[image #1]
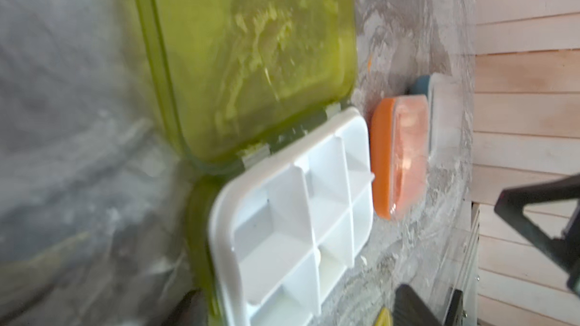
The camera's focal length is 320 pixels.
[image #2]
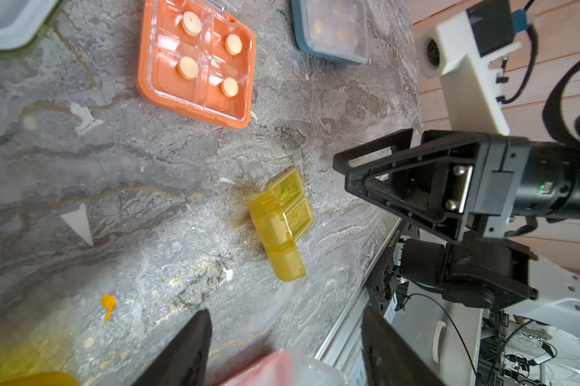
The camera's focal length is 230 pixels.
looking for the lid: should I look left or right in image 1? Right.
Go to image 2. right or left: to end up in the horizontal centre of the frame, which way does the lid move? Right.
